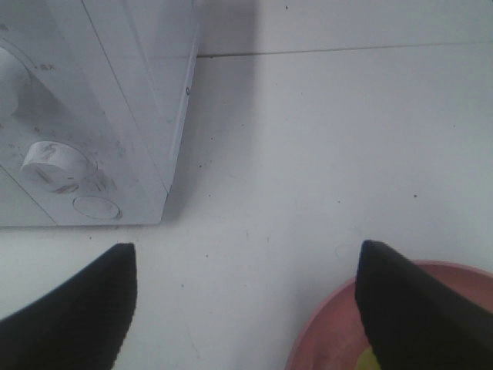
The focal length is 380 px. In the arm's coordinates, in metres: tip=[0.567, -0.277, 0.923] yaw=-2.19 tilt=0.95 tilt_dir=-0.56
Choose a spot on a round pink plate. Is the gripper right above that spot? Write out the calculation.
Round pink plate: pixel (331, 343)
Spot straight below the gripper: (260, 357)
Offset right in the image ≈ 0.051 m
Offset up in the image ≈ 0.008 m
Image right, in the arm's axes = (cos(yaw), sin(yaw)) = (cos(-2.19), sin(-2.19)) = (-0.580, -0.814)
Image up, in the arm's axes = (-sin(yaw), cos(yaw)) = (0.814, -0.580)
Move = offset right × image right + offset up × image up = 0.051 × (-0.580, -0.814) + 0.008 × (0.814, -0.580) = (-0.023, -0.046) m
Target = tip + move = (0.567, -0.277) + (-0.023, -0.046) = (0.544, -0.323) m
Distance to move = √((-0.023)² + (-0.046)²) = 0.051 m
Lined up (within 0.02 m)? 0.051 ≥ 0.02, so no
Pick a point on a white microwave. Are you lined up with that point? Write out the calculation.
White microwave: pixel (96, 72)
Spot straight below the gripper: (260, 357)
Offset right in the image ≈ -0.084 m
Offset up in the image ≈ 0.125 m
Image right, in the arm's axes = (cos(yaw), sin(yaw)) = (cos(-2.19), sin(-2.19)) = (-0.580, -0.814)
Image up, in the arm's axes = (-sin(yaw), cos(yaw)) = (0.814, -0.580)
Move = offset right × image right + offset up × image up = -0.084 × (-0.580, -0.814) + 0.125 × (0.814, -0.580) = (0.150, -0.004) m
Target = tip + move = (0.567, -0.277) + (0.150, -0.004) = (0.717, -0.281) m
Distance to move = √(0.150² + (-0.004)²) = 0.150 m
Lined up (within 0.02 m)? 0.150 ≥ 0.02, so no
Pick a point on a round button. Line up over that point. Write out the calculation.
Round button: pixel (95, 207)
Spot straight below the gripper: (260, 357)
Offset right in the image ≈ -0.128 m
Offset up in the image ≈ 0.105 m
Image right, in the arm's axes = (cos(yaw), sin(yaw)) = (cos(-2.19), sin(-2.19)) = (-0.580, -0.814)
Image up, in the arm's axes = (-sin(yaw), cos(yaw)) = (0.814, -0.580)
Move = offset right × image right + offset up × image up = -0.128 × (-0.580, -0.814) + 0.105 × (0.814, -0.580) = (0.160, 0.043) m
Target = tip + move = (0.567, -0.277) + (0.160, 0.043) = (0.727, -0.234) m
Distance to move = √(0.160² + 0.043²) = 0.166 m
Already lined up (within 0.02 m)? 0.166 ≥ 0.02, so no
